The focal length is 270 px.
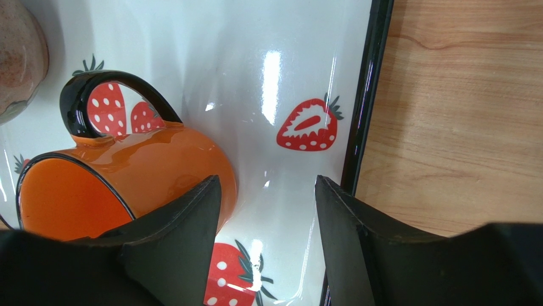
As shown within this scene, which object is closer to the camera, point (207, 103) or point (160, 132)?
point (160, 132)

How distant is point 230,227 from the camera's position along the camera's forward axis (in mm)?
202

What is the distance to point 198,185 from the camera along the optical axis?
0.420 feet

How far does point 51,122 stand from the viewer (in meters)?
0.239

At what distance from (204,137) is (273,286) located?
121 millimetres

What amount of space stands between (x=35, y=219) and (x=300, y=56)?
0.154m

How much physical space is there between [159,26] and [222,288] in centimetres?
19.9

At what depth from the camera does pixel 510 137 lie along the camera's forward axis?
132mm

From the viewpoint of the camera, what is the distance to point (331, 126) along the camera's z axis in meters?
0.154

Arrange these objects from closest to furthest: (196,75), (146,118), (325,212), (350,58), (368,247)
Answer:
(368,247)
(325,212)
(350,58)
(196,75)
(146,118)

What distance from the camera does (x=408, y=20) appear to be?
133mm

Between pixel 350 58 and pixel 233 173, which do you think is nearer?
pixel 350 58

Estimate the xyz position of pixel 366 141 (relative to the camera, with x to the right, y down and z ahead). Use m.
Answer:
(0.056, -0.006, 0.155)

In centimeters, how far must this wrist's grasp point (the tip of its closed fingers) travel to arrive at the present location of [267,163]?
2.9

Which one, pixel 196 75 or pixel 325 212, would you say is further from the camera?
pixel 196 75

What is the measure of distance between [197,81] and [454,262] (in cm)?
16.8

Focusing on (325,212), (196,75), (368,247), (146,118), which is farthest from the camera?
(146,118)

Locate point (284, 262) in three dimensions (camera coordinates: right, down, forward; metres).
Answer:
(0.011, 0.078, 0.194)

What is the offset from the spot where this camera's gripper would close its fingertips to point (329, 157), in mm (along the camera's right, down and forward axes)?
(36, -14, 10)

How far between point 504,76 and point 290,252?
15.5cm

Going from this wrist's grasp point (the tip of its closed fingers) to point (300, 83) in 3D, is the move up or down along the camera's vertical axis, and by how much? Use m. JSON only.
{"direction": "up", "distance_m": 0.056}

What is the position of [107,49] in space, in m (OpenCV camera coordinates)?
(-0.116, -0.074, 0.197)

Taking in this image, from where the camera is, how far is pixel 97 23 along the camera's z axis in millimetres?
193

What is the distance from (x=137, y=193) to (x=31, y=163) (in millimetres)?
52

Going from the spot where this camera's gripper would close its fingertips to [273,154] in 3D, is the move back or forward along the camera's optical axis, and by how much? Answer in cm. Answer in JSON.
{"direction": "forward", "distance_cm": 2.4}

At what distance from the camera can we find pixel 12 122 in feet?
0.842

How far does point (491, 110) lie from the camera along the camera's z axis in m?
0.131
